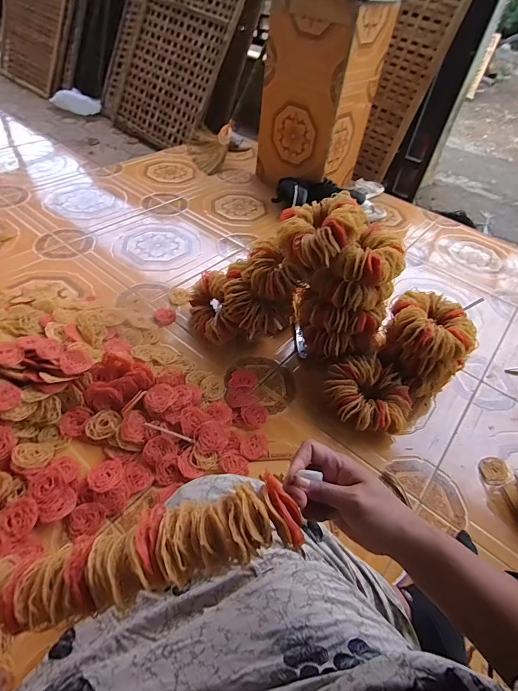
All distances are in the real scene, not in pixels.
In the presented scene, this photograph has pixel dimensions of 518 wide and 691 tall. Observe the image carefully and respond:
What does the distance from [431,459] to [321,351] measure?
1.039 feet

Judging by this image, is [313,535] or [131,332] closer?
[313,535]

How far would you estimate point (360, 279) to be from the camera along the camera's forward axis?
714 millimetres

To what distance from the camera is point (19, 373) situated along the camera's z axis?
702mm

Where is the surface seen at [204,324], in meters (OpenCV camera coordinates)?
(-0.133, -0.050, 0.897)

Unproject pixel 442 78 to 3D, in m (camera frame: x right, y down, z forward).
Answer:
(0.786, -1.142, 1.560)

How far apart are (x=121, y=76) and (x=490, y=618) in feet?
9.191

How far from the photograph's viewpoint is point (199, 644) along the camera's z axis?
0.416 meters

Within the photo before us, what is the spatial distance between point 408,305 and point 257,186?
1021 millimetres

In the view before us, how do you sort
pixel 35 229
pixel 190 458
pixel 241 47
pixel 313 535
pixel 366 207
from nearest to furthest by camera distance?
pixel 313 535
pixel 190 458
pixel 35 229
pixel 366 207
pixel 241 47

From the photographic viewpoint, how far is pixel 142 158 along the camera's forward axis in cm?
166.9

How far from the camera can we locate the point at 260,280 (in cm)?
79.0

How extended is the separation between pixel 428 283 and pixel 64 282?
1120mm

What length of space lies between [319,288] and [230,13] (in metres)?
1.735

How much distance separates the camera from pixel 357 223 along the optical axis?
0.698 m

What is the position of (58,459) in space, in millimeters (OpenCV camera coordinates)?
(-369, 209, 672)

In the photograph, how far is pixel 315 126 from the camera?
1.360 m

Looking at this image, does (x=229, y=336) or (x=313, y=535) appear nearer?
(x=313, y=535)

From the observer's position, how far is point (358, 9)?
3.584ft

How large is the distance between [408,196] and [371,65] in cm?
70.4

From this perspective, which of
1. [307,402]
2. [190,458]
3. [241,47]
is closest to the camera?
[190,458]

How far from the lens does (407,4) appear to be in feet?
4.767

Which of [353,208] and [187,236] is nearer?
[353,208]
